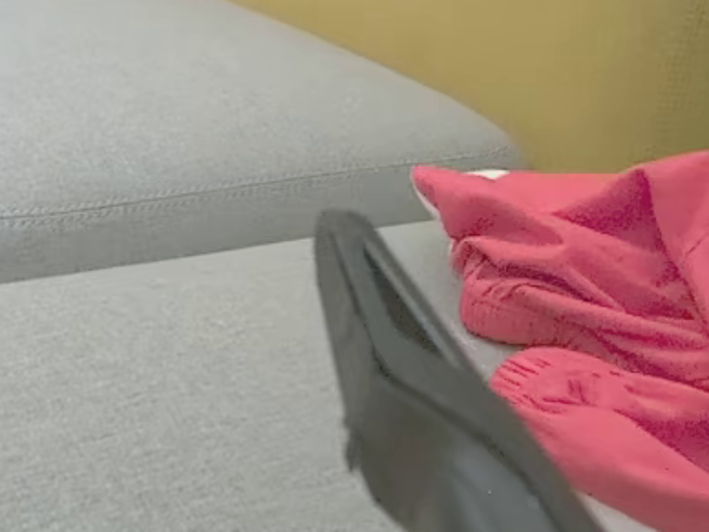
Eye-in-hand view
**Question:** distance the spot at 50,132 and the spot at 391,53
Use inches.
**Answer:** 19.9 inches

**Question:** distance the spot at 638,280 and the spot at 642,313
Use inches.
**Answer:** 0.6 inches

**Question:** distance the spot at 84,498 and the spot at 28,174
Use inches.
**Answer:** 14.0 inches

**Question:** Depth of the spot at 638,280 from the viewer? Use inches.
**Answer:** 14.7 inches

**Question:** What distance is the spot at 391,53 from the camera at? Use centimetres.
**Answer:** 102.2 centimetres

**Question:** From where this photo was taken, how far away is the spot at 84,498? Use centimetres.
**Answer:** 26.6 centimetres

